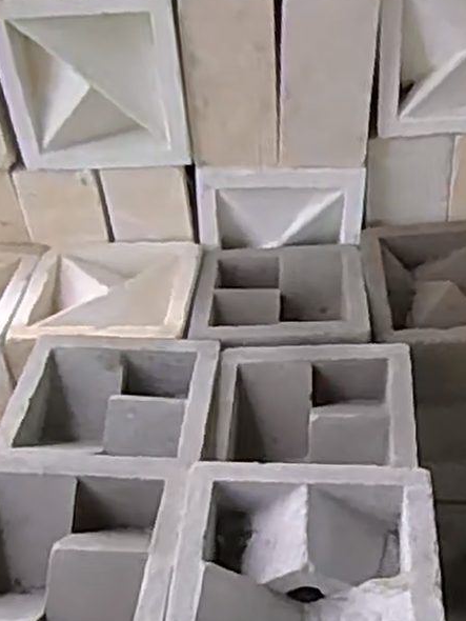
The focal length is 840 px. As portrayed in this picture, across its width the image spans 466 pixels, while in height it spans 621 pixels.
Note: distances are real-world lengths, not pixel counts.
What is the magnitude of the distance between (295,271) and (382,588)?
18.62 inches

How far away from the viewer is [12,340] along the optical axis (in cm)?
91.0

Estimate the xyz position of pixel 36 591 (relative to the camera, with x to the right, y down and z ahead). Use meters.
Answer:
(-0.163, 0.232, 0.680)

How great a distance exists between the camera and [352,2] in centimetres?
87.9

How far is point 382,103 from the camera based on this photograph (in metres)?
0.953

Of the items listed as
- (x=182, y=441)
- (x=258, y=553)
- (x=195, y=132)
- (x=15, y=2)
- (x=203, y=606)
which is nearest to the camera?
(x=203, y=606)

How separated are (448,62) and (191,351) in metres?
0.420

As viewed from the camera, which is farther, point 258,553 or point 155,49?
point 155,49

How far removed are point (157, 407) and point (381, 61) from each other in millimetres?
444

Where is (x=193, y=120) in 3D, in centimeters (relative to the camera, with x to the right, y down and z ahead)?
(-4.4, -21.0, 95.6)

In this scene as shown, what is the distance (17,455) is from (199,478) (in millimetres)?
170

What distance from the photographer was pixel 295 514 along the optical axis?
0.658 meters

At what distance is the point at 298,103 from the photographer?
945mm

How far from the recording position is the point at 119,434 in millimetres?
790

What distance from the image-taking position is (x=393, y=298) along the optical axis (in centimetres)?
97.0

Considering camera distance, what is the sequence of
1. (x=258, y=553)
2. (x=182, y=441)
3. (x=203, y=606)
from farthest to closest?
(x=182, y=441) → (x=258, y=553) → (x=203, y=606)

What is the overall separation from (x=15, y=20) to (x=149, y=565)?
573 mm

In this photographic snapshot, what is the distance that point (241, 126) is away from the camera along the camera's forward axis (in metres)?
0.960

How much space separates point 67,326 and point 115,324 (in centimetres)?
5.1

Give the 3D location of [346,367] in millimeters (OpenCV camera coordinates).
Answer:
(116, 59, 852)

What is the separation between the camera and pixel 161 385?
88.3cm

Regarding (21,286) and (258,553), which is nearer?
(258,553)

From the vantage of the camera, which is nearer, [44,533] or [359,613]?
[359,613]
